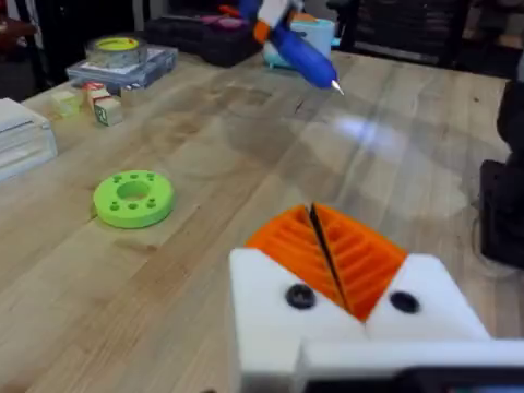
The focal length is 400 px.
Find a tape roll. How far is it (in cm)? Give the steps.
Pixel: (114, 52)
Opposite edges: (86, 52), (146, 52)
Size in pixels = 146 - 86 = 60 px
Actual size ~ 10.7 cm
Depth = focal length * actual size / size in pixels = 400 * 10.7 / 60 = 71.3 cm
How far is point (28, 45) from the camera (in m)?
2.662
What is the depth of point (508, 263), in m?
0.390
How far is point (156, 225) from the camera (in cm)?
42.9
